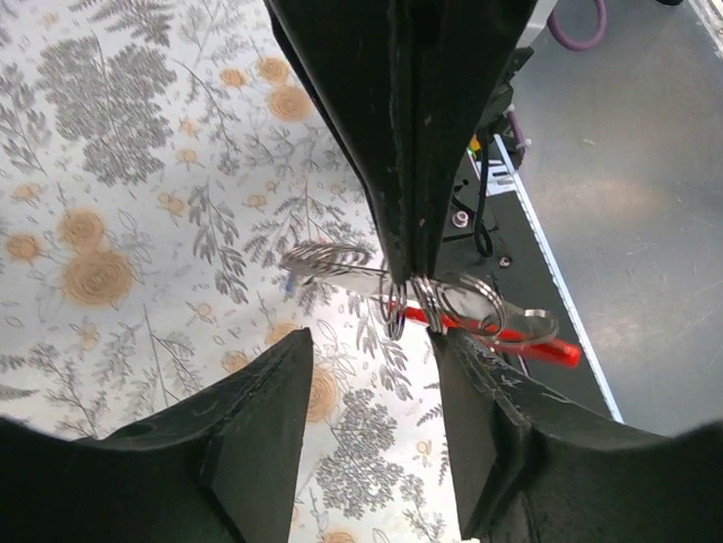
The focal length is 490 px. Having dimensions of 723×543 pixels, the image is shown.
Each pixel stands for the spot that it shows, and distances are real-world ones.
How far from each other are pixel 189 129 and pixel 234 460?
39.8 centimetres

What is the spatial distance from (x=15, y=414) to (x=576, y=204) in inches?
18.89

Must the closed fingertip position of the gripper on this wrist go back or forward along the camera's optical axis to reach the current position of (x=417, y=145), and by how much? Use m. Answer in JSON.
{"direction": "back", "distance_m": 0.056}

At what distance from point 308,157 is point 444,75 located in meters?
0.36

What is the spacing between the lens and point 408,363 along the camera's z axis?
14.66 inches

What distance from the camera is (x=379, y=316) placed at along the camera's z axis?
38.3cm

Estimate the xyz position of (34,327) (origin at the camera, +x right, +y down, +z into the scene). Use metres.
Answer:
(-0.220, 0.038, 0.332)

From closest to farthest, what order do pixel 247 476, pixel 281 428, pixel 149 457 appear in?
pixel 149 457 → pixel 247 476 → pixel 281 428

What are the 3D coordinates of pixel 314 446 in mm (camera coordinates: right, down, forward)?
(-32, 121, 337)

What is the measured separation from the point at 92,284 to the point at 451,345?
313 mm

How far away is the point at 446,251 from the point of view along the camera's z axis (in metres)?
0.41

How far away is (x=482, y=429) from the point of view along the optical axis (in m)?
0.08

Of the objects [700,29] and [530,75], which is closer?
[530,75]

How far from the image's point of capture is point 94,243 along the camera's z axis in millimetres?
362

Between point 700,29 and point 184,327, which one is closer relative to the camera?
point 184,327

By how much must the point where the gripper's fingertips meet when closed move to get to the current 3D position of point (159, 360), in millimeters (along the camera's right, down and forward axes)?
(-143, 41, 190)

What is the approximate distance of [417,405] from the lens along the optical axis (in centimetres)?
36.1

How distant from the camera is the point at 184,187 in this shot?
39.4 centimetres

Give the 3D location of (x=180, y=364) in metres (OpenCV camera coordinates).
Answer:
(-0.126, 0.065, 0.341)

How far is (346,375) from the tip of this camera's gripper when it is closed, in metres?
0.22

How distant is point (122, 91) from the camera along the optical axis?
0.42 meters

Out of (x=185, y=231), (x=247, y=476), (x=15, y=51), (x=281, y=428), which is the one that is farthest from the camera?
(x=15, y=51)

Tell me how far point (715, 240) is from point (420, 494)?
0.40 metres

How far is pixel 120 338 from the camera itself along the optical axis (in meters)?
0.34

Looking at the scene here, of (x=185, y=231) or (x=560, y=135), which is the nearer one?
(x=185, y=231)

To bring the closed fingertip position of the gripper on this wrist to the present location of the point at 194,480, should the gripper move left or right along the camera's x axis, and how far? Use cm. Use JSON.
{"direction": "left", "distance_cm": 2.3}

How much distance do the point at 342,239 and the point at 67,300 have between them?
0.20 metres
